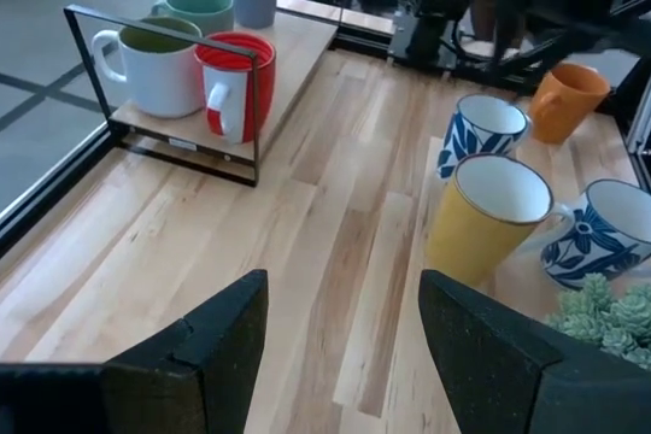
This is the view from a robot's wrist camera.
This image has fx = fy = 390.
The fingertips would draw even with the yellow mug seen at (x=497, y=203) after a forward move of 0.277m.
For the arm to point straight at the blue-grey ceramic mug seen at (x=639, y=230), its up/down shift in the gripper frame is 0.088m down.
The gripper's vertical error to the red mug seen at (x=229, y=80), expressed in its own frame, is 0.054m up.
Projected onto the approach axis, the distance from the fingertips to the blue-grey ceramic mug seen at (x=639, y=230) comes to 0.268m.
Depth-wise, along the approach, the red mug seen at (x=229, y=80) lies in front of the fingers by 0.321m.
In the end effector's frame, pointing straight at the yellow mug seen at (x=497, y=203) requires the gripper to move down.
